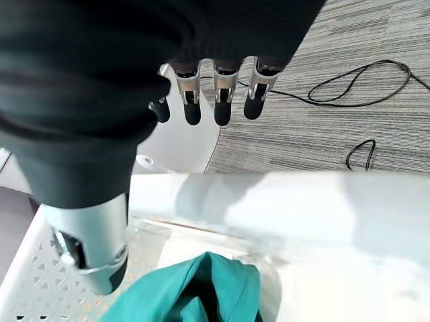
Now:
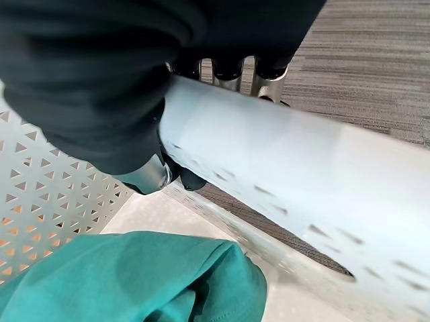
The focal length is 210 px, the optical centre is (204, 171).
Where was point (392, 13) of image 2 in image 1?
out of view
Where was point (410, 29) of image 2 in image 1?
out of view
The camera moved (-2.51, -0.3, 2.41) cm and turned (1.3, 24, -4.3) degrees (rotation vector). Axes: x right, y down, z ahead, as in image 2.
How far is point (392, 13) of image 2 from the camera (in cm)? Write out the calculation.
Match in image 1: out of view, so can't triangulate
Depth by eye: about 73.9 cm
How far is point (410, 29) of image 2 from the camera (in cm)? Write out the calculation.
Match in image 1: out of view, so can't triangulate
Depth by eye: about 69.2 cm
